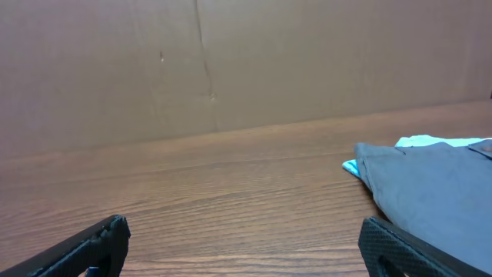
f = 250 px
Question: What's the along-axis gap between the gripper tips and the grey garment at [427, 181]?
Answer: Still 19.0 cm.

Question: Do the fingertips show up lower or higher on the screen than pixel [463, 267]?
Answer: The fingertips are higher in the image.

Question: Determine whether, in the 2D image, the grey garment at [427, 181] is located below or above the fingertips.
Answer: In the 2D image, the grey garment at [427, 181] is above the fingertips.

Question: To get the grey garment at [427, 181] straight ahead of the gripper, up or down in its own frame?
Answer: Move the gripper down.

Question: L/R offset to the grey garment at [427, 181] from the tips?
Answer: Should be 23.0 cm to the right.

